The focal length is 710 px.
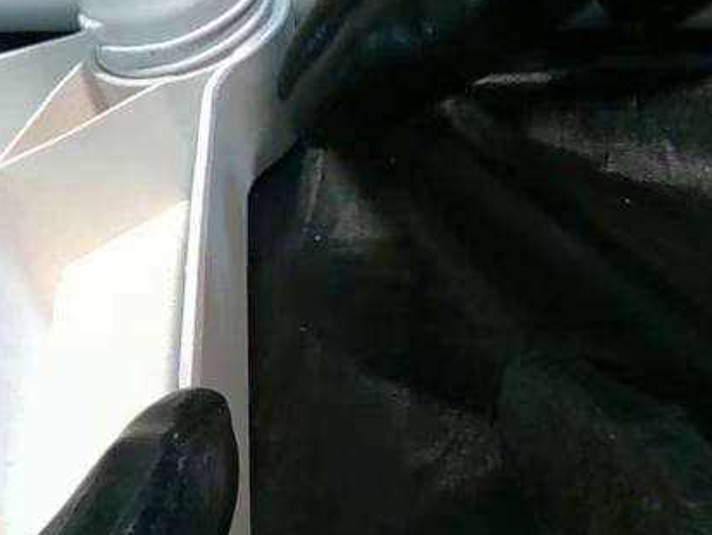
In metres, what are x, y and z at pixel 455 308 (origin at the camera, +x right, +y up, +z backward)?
(0.021, -0.009, -0.146)

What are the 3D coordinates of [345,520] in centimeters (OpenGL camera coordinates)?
(-0.2, -4.3, -11.7)

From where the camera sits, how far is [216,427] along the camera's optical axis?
0.087m

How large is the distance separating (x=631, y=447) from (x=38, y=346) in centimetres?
13.6

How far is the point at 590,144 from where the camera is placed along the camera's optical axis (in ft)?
0.552

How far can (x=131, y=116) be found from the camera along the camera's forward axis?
176mm

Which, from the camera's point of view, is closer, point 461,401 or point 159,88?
point 461,401

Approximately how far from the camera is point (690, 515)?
63 mm

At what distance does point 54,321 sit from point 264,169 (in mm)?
67

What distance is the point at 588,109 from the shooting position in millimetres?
175

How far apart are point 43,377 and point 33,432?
0.016m

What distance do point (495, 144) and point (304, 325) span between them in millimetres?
65

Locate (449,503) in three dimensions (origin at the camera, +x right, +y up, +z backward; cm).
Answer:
(1.6, -3.9, -11.5)

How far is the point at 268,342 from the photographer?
0.151m

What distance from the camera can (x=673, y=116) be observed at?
0.550 feet

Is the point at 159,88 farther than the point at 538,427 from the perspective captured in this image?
Yes

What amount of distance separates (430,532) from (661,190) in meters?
0.091

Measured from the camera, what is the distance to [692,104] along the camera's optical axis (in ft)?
0.552

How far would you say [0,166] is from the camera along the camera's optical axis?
162 mm

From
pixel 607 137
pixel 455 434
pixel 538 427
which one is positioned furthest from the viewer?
pixel 607 137

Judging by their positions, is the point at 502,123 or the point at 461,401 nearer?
the point at 461,401

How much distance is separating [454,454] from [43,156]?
119 millimetres

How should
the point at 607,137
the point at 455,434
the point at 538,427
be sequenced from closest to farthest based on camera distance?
the point at 538,427 < the point at 455,434 < the point at 607,137
